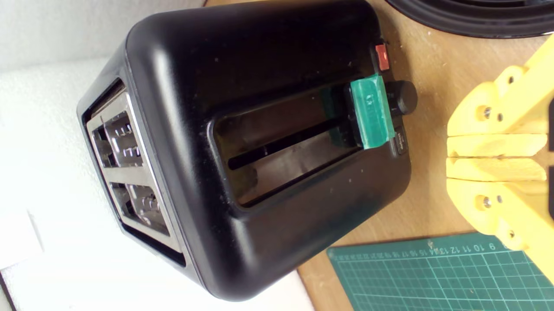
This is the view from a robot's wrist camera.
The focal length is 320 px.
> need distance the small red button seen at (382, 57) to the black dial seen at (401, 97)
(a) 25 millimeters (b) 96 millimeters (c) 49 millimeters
(c) 49 millimeters
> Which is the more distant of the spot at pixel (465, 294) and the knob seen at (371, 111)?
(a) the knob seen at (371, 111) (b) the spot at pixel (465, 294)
(b) the spot at pixel (465, 294)
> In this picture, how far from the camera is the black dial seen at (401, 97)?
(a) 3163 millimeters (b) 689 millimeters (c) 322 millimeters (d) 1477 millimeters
(c) 322 millimeters
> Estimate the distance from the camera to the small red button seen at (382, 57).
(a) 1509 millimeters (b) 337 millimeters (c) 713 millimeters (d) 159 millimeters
(b) 337 millimeters
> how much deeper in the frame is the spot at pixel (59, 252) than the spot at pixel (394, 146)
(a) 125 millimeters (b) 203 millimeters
(b) 203 millimeters
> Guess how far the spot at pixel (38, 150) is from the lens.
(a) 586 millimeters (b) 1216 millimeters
(a) 586 millimeters
